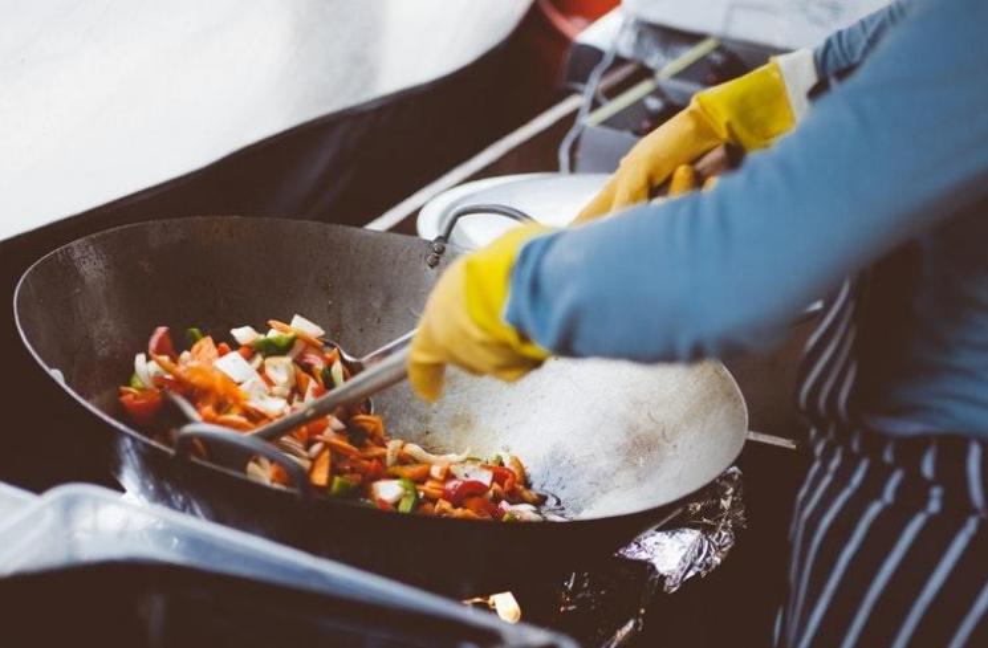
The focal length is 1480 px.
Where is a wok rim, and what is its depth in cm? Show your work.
Location: (330, 501)
Edge pixels: (17, 321), (691, 496)
Size in pixels = √((691 − 17)² + (496 − 321)²) = 696 px
Actual size ≈ 45.7 cm
Depth = focal length × actual size / size in pixels = 1480 × 45.7 / 696 = 97.2 cm
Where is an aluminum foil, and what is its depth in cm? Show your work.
Location: (694, 534)
Edge pixels: (655, 570), (740, 493)
Size in pixels = √((740 − 655)² + (570 − 493)²) = 115 px
Actual size ≈ 9.2 cm
Depth = focal length × actual size / size in pixels = 1480 × 9.2 / 115 = 118.4 cm
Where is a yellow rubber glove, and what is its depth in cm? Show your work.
Location: (698, 134)
Edge pixels: (573, 221), (785, 86)
Size in pixels = √((785 − 573)² + (221 − 86)²) = 251 px
Actual size ≈ 19.0 cm
Depth = focal length × actual size / size in pixels = 1480 × 19.0 / 251 = 112.0 cm
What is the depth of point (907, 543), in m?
0.904
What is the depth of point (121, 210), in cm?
128.5
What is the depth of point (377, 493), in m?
1.056
